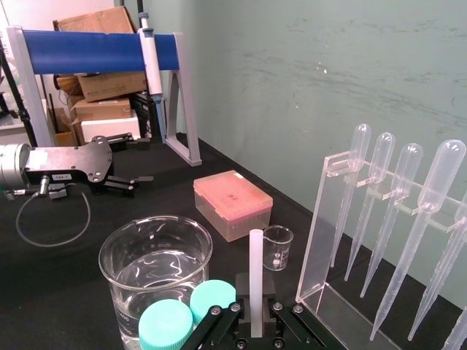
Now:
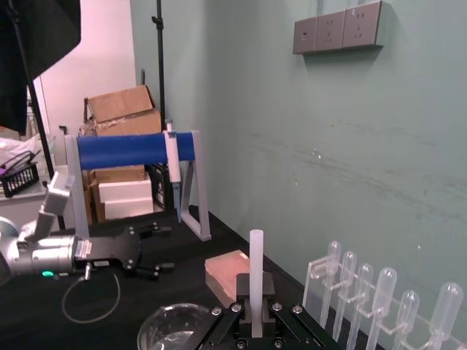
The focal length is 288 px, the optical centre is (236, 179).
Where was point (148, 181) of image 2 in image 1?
[135, 118]
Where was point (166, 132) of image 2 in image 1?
[140, 30]
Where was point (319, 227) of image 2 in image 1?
[322, 153]
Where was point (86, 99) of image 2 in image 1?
[55, 22]
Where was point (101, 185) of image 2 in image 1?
[83, 123]
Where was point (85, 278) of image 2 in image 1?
[41, 192]
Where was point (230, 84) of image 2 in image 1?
out of view
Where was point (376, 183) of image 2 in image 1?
[392, 96]
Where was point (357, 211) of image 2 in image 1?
hidden
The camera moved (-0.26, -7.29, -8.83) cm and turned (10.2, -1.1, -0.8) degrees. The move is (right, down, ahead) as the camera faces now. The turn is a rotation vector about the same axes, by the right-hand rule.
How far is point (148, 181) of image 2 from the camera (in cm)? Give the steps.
Same point in image 1: (135, 118)
Lens distortion: small
Without the rotation = (135, 118) rotated by (-10.2, 1.1, 0.8) degrees = (144, 169)
Parallax in y = 169 - 181 = -12 px
Pixels from centre = 169 - 179 = -10 px
Depth = (focal length * move down - pixels from centre * move ahead) / parallax = (288 * (-7.29) - (-10) * (-8.83)) / (-12) = (-2099.52 - 88.3) / (-12) = -2187.82 / (-12) = 182.3 cm
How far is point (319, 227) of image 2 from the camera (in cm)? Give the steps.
Same point in image 1: (322, 153)
Lens distortion: small
Without the rotation = (322, 153) rotated by (-10.2, 1.1, 0.8) degrees = (328, 206)
Parallax in y = 206 - 227 = -21 px
Pixels from centre = 206 - 179 = 27 px
Depth = (focal length * move down - pixels from centre * move ahead) / parallax = (288 * (-7.29) - 27 * (-8.83)) / (-21) = (-2099.52 - (-238.41)) / (-21) = -1861.11 / (-21) = 88.6 cm
